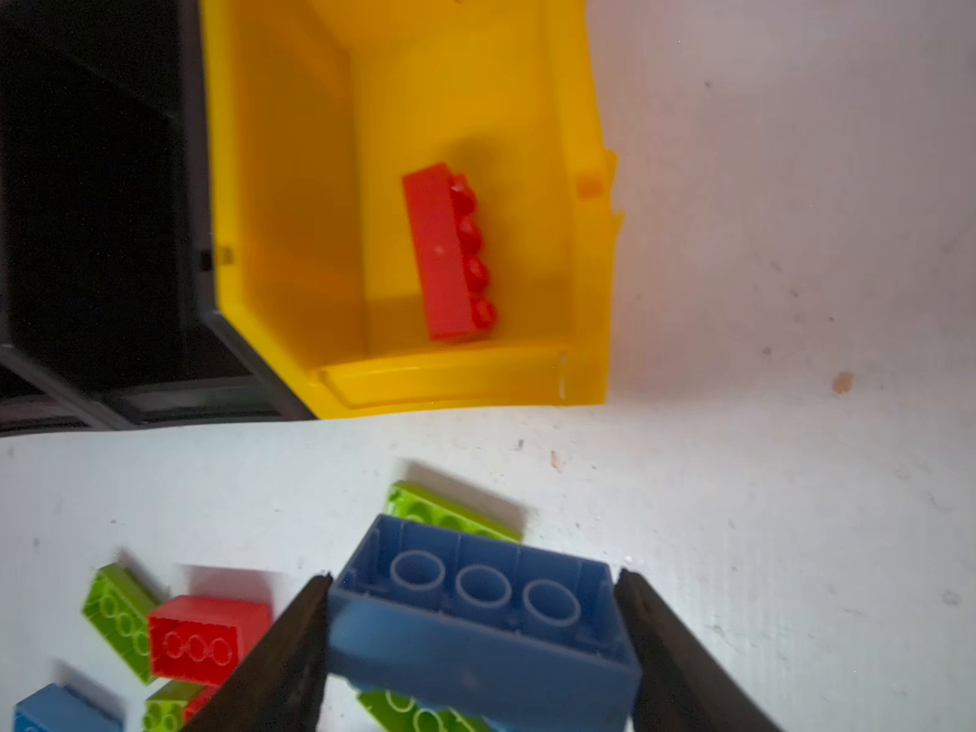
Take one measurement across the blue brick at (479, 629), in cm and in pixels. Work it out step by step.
Actual size: about 5.6 cm
Edge pixels: (329, 596), (638, 664)
Size in the image = sqrt((638 - 329)^2 + (664 - 596)^2) = 316 px
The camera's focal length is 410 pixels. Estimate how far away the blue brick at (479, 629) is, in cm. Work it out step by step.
Depth = focal length * actual size / size in the image = 410 * 5.6 / 316 = 7.3 cm
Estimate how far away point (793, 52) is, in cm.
15.6
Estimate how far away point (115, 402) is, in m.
0.197
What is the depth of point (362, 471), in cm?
21.0
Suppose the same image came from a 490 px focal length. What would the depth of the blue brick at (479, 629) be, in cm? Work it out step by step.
Depth = focal length * actual size / size in the image = 490 * 5.6 / 316 = 8.7 cm
